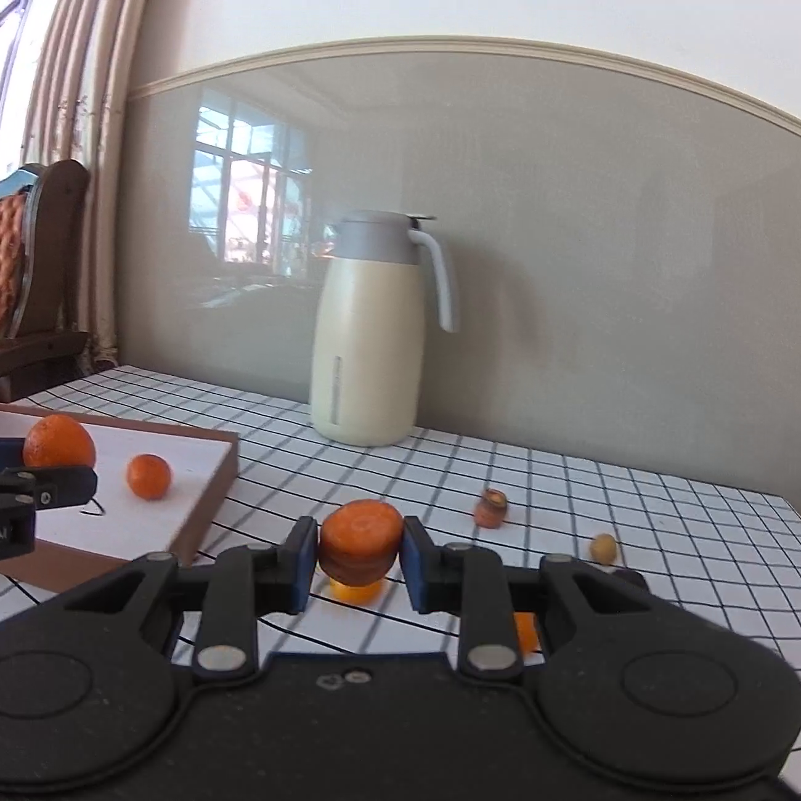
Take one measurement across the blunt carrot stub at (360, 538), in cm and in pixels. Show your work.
Real size: about 2.7 cm
Edges: (353, 587), (366, 499)
Size in the image = sqrt((366 - 353)^2 + (587 - 499)^2) = 89 px
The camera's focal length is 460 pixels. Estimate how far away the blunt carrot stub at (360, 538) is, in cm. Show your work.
Distance = focal length * real size / size in the image = 460 * 2.7 / 89 = 14.0 cm
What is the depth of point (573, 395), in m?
0.567
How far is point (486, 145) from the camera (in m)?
0.512
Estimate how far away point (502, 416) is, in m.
0.609
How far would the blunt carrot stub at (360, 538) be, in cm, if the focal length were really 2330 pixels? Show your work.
Distance = focal length * real size / size in the image = 2330 * 2.7 / 89 = 70.7 cm
